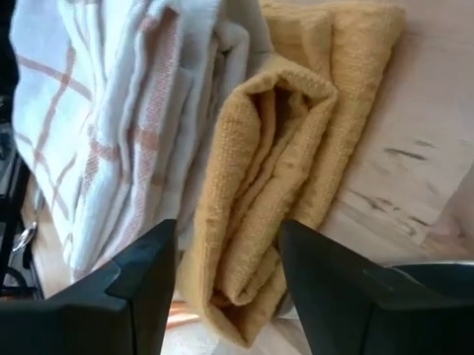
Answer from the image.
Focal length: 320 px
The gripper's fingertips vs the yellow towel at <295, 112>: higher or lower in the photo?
lower

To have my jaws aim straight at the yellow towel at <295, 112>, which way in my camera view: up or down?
up

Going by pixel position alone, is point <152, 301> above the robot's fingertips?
no

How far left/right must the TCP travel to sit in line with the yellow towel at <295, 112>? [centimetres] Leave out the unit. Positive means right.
2.9

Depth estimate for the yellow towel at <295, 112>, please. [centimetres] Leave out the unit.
13.7

